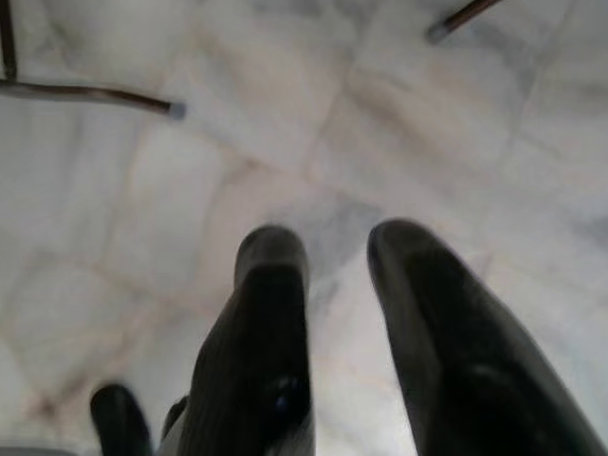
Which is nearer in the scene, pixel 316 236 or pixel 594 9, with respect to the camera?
pixel 316 236

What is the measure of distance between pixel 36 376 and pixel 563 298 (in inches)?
32.28

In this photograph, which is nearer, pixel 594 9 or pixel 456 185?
pixel 456 185

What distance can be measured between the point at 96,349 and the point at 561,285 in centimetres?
72.3

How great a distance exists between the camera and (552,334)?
2.146 feet

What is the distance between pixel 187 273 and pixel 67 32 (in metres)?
0.542

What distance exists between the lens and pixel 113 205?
688 mm

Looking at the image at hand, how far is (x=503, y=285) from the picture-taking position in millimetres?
663

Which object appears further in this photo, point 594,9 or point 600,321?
point 594,9

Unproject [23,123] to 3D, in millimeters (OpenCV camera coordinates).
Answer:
(-517, -192, 776)

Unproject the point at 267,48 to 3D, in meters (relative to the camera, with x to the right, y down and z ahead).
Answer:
(-0.062, -0.305, 0.728)

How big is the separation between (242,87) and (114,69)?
252 mm

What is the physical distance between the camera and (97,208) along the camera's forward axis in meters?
0.691

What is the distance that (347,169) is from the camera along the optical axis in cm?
68.9

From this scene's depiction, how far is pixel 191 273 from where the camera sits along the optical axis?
2.189 ft

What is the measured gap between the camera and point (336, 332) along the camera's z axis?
0.659 metres

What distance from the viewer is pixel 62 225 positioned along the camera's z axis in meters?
0.695

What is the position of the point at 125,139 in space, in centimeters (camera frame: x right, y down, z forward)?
(-29.9, -14.8, 71.3)

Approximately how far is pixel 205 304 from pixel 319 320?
0.178 metres

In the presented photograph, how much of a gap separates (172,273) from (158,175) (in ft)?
0.528

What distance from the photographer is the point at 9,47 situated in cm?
65.4
